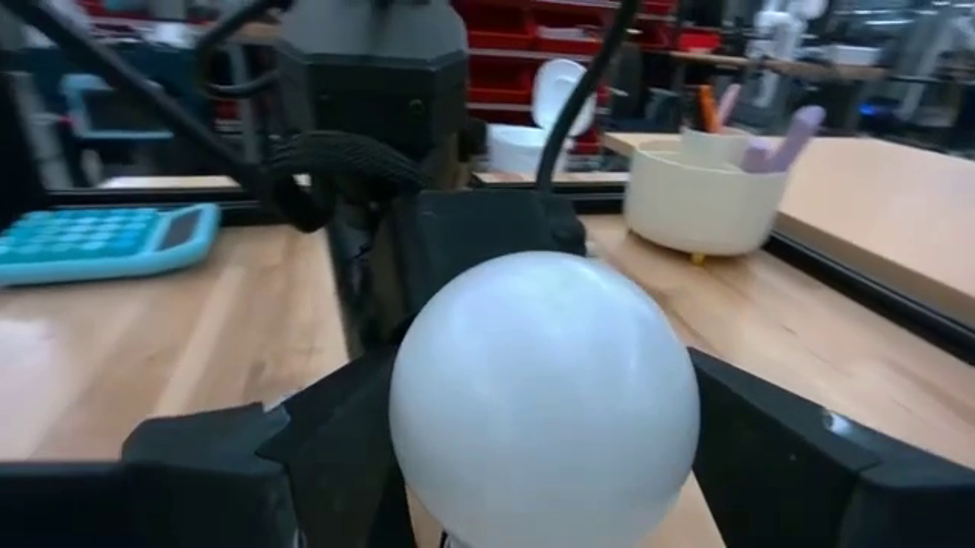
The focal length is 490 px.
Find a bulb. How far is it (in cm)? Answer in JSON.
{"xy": [543, 395], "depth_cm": 7.8}
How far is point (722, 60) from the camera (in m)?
2.923
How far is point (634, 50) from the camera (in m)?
3.189
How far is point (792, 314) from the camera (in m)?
0.382
